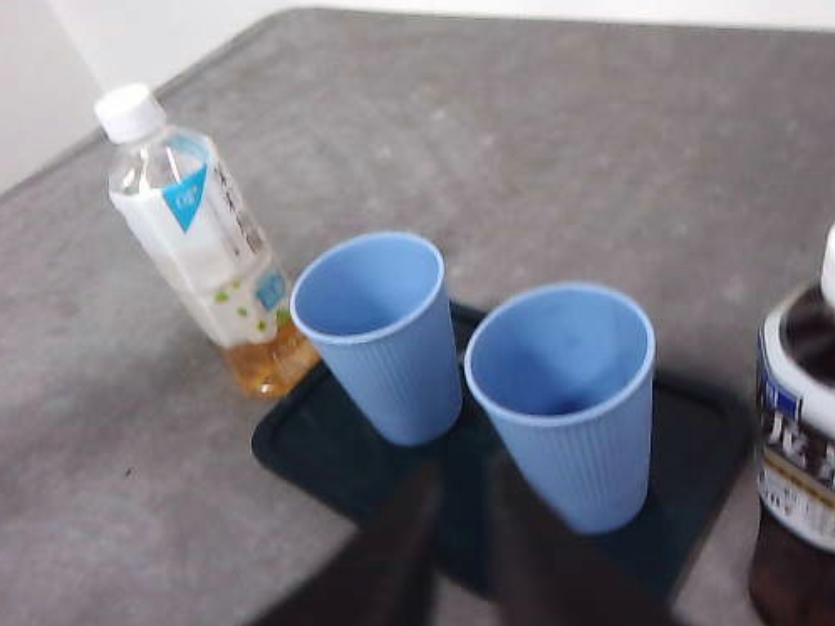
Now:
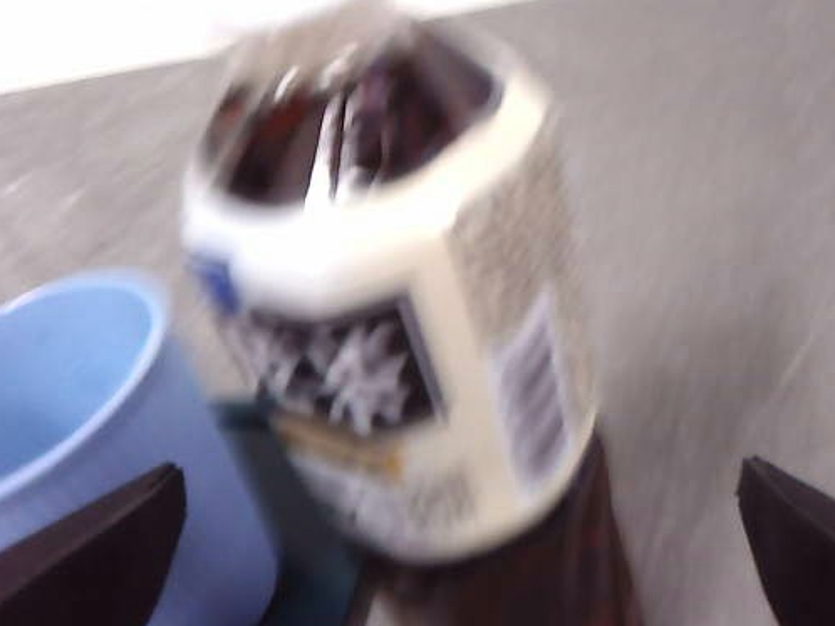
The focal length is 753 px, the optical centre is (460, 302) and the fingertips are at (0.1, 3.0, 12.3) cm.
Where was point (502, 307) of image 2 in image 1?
out of view
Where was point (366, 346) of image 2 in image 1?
out of view
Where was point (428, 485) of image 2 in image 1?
out of view
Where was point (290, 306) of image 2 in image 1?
[830, 433]
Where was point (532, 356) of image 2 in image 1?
out of view
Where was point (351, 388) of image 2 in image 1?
out of view
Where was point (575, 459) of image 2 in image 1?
out of view
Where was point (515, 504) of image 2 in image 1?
out of view
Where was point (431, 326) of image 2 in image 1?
out of view
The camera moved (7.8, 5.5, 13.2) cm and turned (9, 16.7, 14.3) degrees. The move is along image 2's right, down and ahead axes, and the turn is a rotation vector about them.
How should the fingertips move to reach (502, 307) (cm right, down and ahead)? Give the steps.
In image 1: out of view, so can't triangulate
Depth ~ 12.1 cm
Right of the camera = (x - centre x) * depth / focal length = (502 - 460) * 12.1 / 753 = 0.7 cm
Down from the camera = (y - centre y) * depth / focal length = (307 - 302) * 12.1 / 753 = 0.1 cm
From the fingertips = (right, down, depth) - fingertips = (0.7, 0.1, 12.1) - (0.1, 3.0, 12.3) = (0.6, -2.9, -0.2) cm
Between the fingers? no
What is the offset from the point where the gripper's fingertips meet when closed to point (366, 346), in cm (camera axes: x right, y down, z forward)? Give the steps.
In image 1: out of view, so can't triangulate
Depth ~ 11.5 cm
Right of the camera = (x - centre x) * depth / focal length = (366 - 460) * 11.5 / 753 = -1.4 cm
Down from the camera = (y - centre y) * depth / focal length = (346 - 302) * 11.5 / 753 = 0.7 cm
From the fingertips = (right, down, depth) - fingertips = (-1.4, 0.7, 11.5) - (0.1, 3.0, 12.3) = (-1.5, -2.3, -0.8) cm
Between the fingers? no
